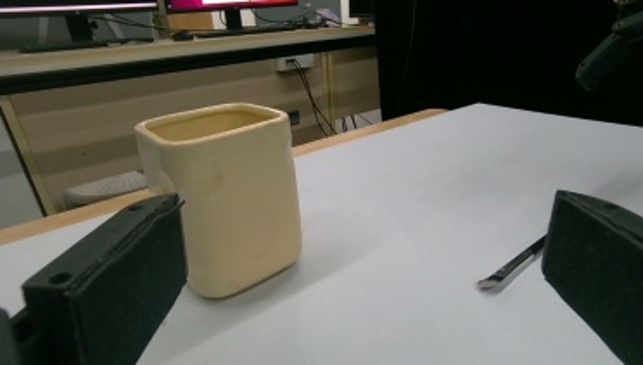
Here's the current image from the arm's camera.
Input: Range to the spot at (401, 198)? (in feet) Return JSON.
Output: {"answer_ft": 1.2}
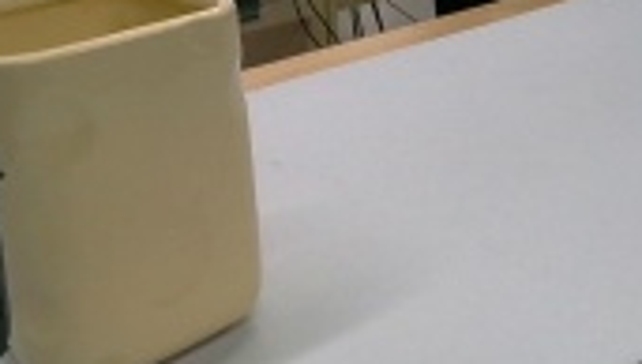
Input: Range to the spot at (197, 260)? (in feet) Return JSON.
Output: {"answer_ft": 0.8}
